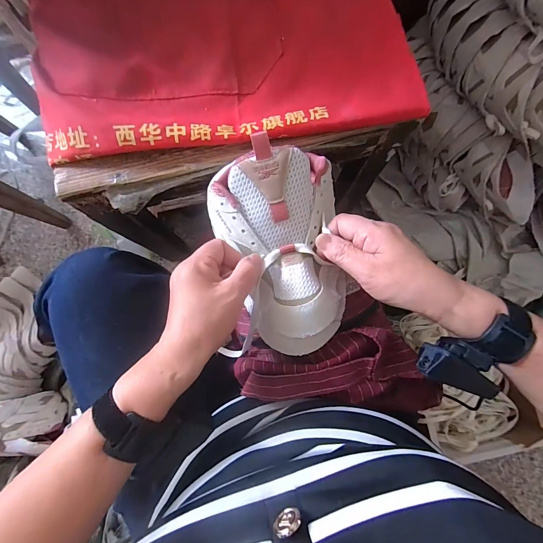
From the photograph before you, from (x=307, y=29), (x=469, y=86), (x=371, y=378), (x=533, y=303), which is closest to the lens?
(x=371, y=378)

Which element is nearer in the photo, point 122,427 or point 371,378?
point 122,427

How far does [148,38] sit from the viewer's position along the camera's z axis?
35.3cm

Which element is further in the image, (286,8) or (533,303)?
(533,303)

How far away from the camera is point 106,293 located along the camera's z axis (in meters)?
0.343

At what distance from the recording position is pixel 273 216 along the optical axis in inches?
11.77

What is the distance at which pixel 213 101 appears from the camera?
1.165ft

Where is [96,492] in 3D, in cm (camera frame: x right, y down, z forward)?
(-13.2, 16.6, 23.3)

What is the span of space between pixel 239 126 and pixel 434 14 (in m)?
0.477

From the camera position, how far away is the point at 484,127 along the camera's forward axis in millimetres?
566

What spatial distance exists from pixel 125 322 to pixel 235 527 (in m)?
0.229

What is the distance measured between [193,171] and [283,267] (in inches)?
6.10

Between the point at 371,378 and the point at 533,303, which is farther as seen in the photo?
the point at 533,303

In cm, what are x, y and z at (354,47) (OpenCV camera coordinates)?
(9.7, -26.3, 36.3)

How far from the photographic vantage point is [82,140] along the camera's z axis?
329 millimetres

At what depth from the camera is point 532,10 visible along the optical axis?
1.337 ft

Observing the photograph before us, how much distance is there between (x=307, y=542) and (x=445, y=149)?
688 mm

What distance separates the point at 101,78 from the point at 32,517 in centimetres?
40.2

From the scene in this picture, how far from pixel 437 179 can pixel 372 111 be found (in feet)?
1.510

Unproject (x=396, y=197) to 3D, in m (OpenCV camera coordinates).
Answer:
(0.310, -0.184, 0.769)

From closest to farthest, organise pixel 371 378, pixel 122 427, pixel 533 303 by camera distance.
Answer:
pixel 122 427 → pixel 371 378 → pixel 533 303

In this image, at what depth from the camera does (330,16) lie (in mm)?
366

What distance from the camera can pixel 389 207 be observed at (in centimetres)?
74.8
